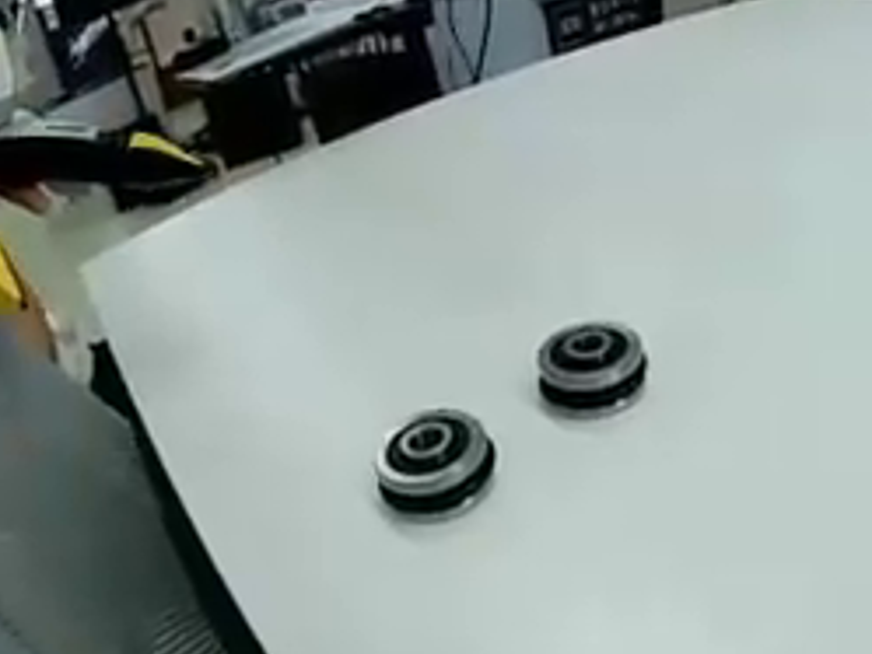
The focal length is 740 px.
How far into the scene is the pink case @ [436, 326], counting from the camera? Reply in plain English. This photo doesn't show any pink case.
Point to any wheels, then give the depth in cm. [432, 459], 25.5 centimeters
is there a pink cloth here No.
